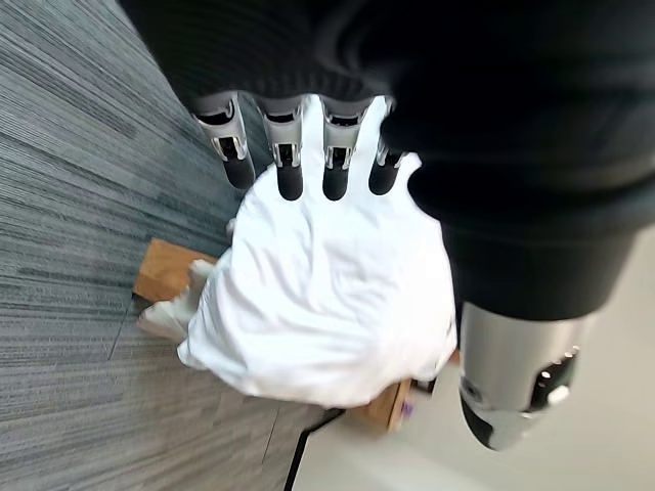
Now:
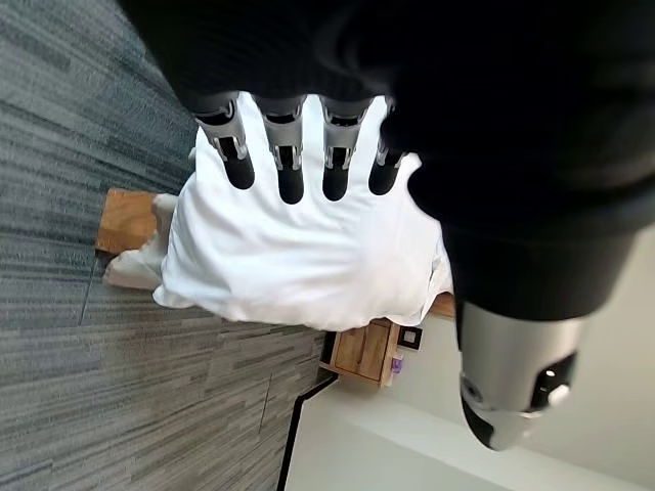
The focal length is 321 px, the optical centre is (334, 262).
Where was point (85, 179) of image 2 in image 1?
[133, 231]
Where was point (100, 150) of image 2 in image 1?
[150, 205]
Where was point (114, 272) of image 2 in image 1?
[145, 320]
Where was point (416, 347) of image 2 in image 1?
[429, 391]
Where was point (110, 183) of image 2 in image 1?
[153, 233]
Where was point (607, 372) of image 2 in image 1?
[629, 448]
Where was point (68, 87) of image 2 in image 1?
[128, 152]
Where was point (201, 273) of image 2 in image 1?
[222, 345]
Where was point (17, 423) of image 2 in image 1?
[42, 449]
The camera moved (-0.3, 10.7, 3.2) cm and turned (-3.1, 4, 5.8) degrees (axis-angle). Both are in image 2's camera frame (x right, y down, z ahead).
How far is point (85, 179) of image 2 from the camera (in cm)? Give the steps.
In image 1: (133, 231)
Lens distortion: small
Corrected for the turn = (133, 231) rotated by (3.1, -4, -5.8) degrees = (96, 234)
Disparity in y = 234 - 179 = 55 px
Pixels from centre = 234 - 262 = -28 px
Depth = (focal length * move down - pixels from centre * move ahead) / disparity = (321 * 10.7 - (-28) * 3.2) / 55 = (3434.7 - (-89.6)) / 55 = 3524.3 / 55 = 64.1 cm
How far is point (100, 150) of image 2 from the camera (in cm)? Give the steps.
In image 1: (150, 205)
Lens distortion: small
Corrected for the turn = (150, 205) rotated by (3.1, -4, -5.8) degrees = (111, 205)
Disparity in y = 205 - 150 = 55 px
Pixels from centre = 205 - 262 = -57 px
Depth = (focal length * move down - pixels from centre * move ahead) / disparity = (321 * 10.7 - (-57) * 3.2) / 55 = (3434.7 - (-182.4)) / 55 = 3617.1 / 55 = 65.8 cm
